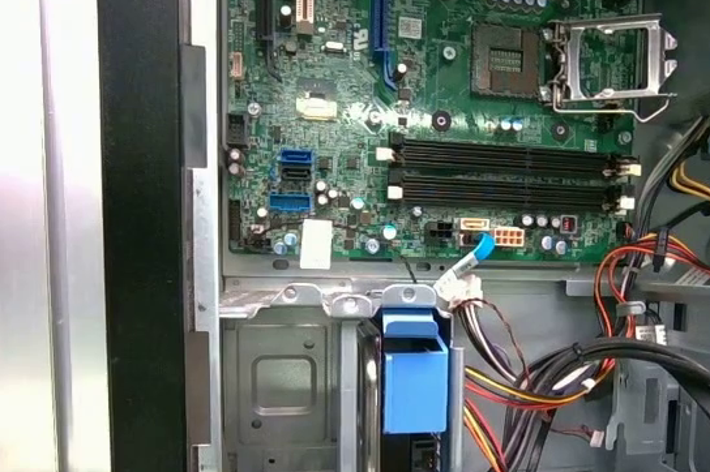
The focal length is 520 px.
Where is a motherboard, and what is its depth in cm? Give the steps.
Position in the image: (392, 118)
Edge pixels: (225, 127), (632, 127)
Apparent span = 632 − 225 = 407 px
True span ≈ 24.7 cm
Distance = focal length × true span ÷ apparent span = 520 × 24.7 ÷ 407 = 31.6 cm
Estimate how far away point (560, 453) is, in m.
0.352
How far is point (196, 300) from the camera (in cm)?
14.2
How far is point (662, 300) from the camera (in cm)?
29.9
